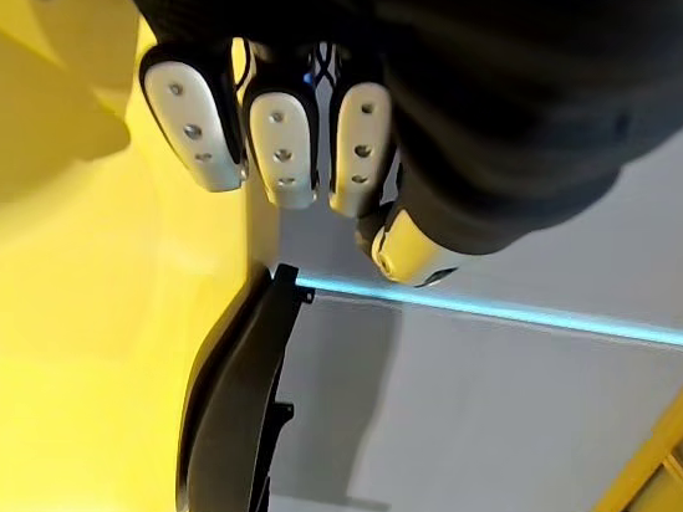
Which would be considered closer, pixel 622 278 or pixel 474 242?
pixel 474 242

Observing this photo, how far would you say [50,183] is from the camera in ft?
0.348

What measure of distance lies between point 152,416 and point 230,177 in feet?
0.344

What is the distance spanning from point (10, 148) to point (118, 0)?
0.058 meters

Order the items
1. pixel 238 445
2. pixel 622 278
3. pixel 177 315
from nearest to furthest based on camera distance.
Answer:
pixel 177 315 → pixel 238 445 → pixel 622 278

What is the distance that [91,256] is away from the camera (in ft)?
0.356

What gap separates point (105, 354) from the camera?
0.108m

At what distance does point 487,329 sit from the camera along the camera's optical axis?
2.752 ft

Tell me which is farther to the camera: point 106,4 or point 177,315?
point 177,315

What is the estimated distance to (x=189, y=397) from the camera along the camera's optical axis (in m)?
0.195

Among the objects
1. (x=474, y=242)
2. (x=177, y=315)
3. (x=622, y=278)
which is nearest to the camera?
(x=474, y=242)

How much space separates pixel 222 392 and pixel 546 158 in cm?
20.9

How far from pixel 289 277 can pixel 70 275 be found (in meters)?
0.165

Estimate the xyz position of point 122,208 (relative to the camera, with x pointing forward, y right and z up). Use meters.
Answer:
(0.126, -0.073, 0.016)

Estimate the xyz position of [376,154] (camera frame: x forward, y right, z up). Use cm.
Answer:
(10.3, 1.0, 2.8)

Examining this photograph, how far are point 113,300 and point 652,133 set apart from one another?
12.9 cm

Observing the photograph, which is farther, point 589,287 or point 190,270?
point 589,287

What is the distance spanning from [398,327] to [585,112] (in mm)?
825

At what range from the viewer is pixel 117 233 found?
0.389 feet

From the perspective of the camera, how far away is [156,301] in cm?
13.8

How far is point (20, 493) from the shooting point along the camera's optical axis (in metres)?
0.115

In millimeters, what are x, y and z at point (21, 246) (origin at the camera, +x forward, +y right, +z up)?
(101, -86, 2)

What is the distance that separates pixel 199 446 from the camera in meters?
0.204
